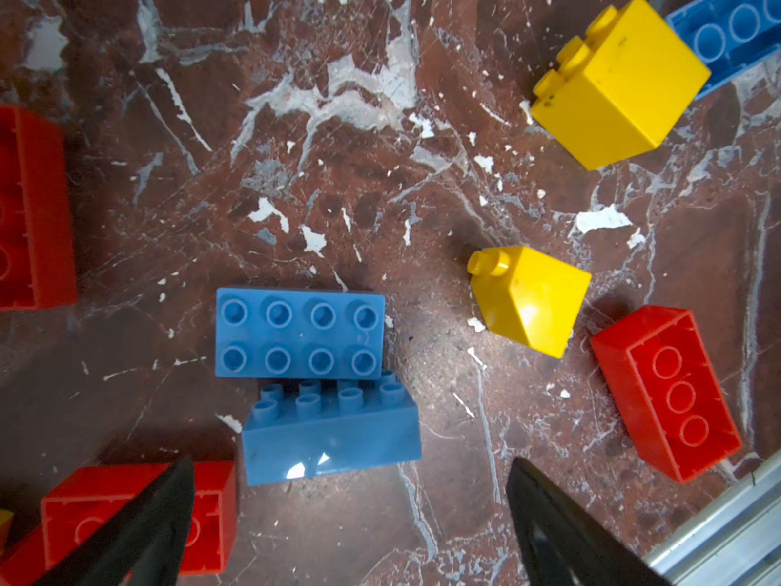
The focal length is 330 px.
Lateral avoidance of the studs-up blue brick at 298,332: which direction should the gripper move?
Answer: right
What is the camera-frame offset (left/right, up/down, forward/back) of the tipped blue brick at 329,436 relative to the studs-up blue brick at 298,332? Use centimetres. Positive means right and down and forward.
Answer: +1.2, +3.4, -0.7
